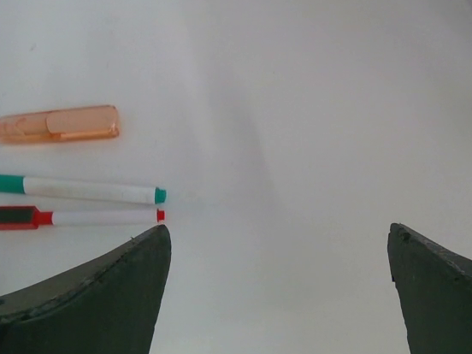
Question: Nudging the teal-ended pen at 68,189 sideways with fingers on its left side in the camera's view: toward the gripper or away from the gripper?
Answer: toward the gripper

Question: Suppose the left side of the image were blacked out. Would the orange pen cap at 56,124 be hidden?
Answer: yes

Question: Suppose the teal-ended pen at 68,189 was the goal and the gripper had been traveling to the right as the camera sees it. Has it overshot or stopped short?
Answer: overshot

